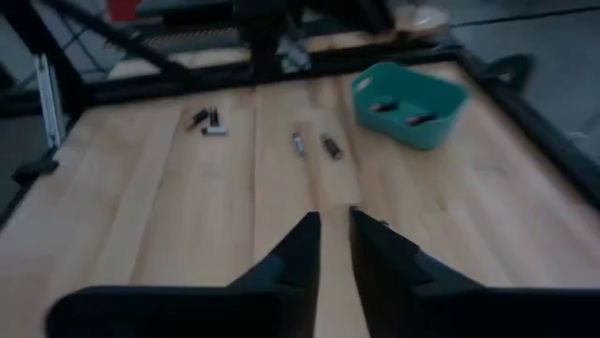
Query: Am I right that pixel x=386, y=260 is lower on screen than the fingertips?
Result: Yes.
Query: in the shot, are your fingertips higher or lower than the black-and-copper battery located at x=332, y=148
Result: Lower.
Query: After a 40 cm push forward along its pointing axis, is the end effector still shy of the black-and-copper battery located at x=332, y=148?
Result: No.
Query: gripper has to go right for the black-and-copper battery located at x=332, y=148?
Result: Yes.
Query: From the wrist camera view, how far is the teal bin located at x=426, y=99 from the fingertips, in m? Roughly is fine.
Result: 0.43
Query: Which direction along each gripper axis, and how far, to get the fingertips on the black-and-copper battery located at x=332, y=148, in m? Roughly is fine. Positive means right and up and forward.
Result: (0.03, -0.07, 0.32)
